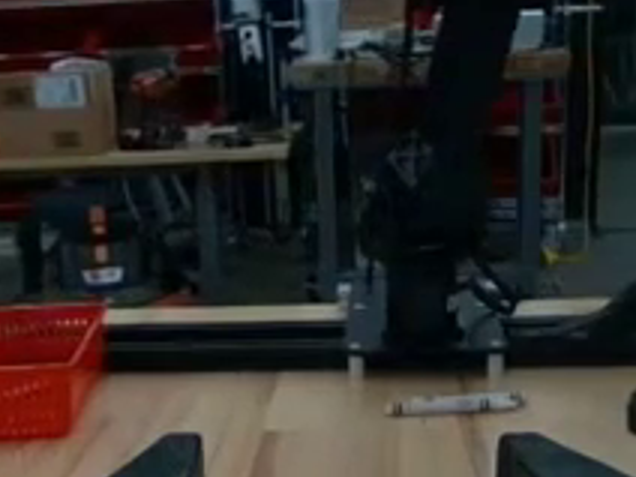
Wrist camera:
**How far back from the lens is the surface at x=334, y=208, in feet? No need to be exact.**
8 ft

**Can you tell if the surface at x=310, y=13 is closer to the camera than the surface at x=277, y=406?**
no

**Guess how far the surface at x=163, y=229 is from the lens. Answer in feet. No need to be exact.**
9 ft

**Please tell me whether the surface at x=139, y=34 or the surface at x=130, y=85 is farther from the camera.**
the surface at x=139, y=34

